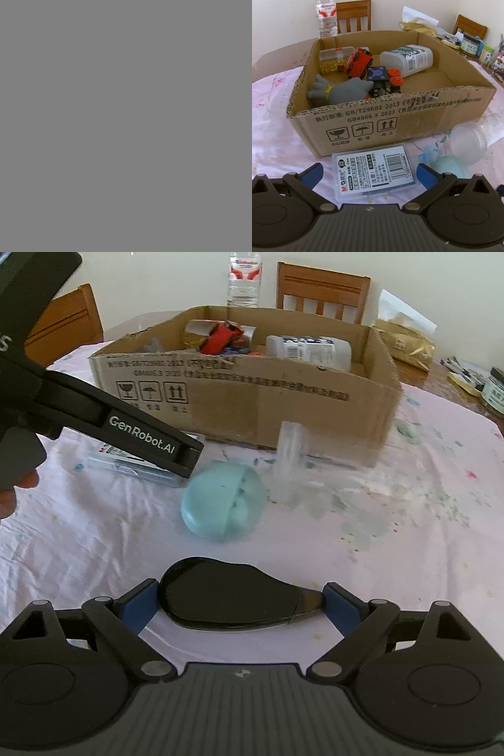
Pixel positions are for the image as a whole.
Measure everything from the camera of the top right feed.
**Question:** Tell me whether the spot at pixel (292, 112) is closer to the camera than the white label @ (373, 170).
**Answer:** yes

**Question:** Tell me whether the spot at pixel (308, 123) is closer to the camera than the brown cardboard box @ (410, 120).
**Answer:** yes

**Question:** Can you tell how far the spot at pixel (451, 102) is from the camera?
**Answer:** 13.9 centimetres

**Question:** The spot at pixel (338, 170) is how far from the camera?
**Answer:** 14.4 centimetres

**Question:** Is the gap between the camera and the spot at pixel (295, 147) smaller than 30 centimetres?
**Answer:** yes

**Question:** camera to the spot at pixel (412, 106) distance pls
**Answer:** 13.0 centimetres

